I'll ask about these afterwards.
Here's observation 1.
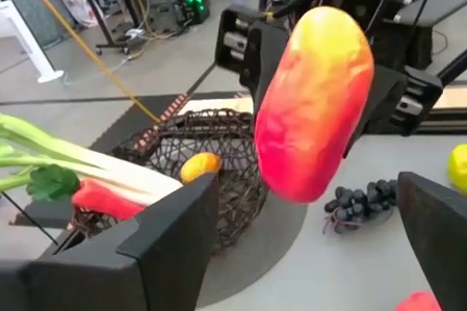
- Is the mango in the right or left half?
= right
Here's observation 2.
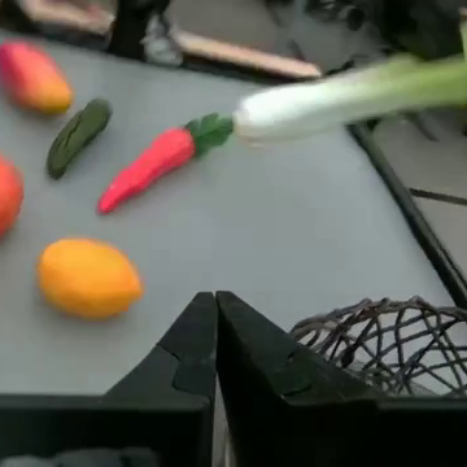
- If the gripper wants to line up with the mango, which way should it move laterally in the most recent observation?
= left
